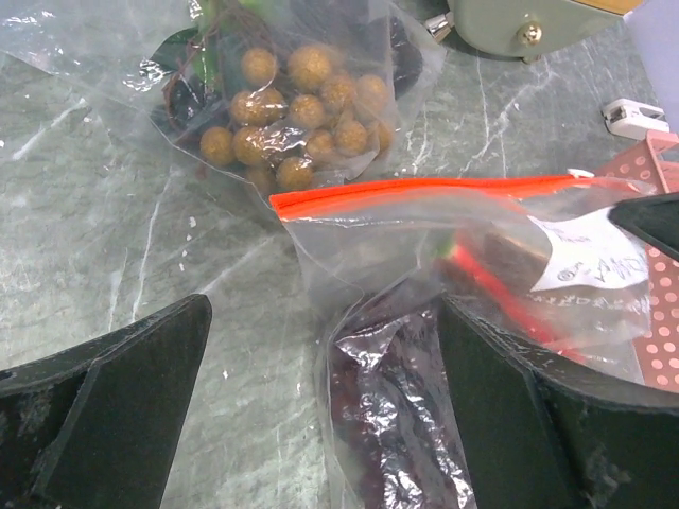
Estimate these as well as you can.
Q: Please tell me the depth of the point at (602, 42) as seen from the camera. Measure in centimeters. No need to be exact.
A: 60 cm.
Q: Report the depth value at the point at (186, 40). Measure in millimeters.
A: 241 mm.
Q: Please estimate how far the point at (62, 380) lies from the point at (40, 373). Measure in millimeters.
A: 7 mm.
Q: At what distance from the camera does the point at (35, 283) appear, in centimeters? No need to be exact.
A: 22 cm.
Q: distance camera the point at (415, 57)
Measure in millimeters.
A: 311 mm.
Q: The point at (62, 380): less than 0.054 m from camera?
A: No.
